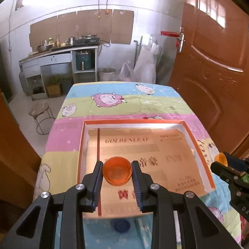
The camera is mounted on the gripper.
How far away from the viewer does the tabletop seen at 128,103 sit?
approx. 16.8 inches
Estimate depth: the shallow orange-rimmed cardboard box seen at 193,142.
approx. 11.3 inches
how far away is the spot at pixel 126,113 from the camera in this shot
approx. 15.1 inches
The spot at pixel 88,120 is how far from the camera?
approx. 11.6 inches
